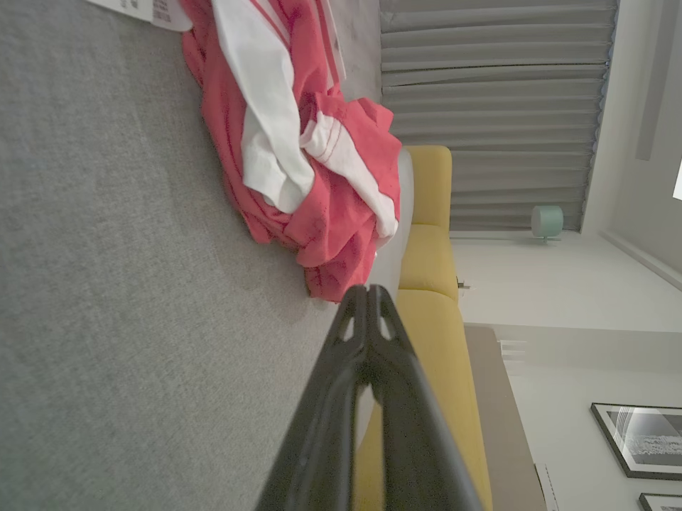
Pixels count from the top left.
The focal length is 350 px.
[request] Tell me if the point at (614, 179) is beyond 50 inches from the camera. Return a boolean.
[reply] True
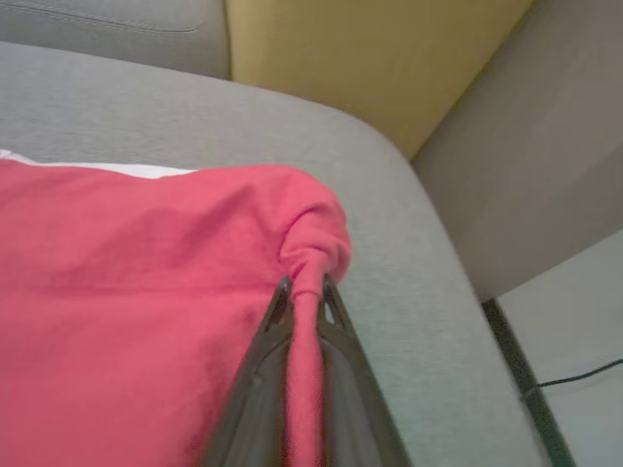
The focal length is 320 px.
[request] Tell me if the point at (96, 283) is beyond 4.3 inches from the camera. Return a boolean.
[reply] True
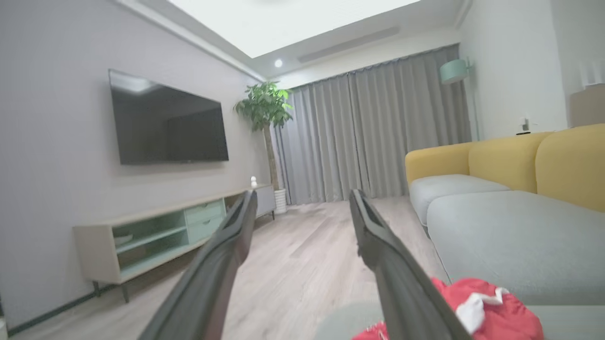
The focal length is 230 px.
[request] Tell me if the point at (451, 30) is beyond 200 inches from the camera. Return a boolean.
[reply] False
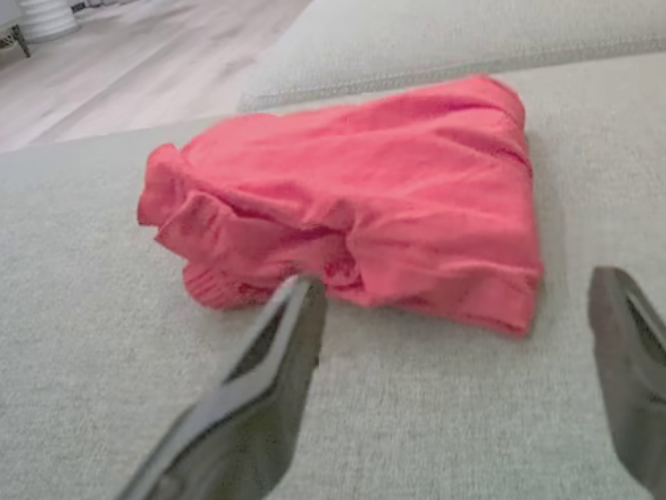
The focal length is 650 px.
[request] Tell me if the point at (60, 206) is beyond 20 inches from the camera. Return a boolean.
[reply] False
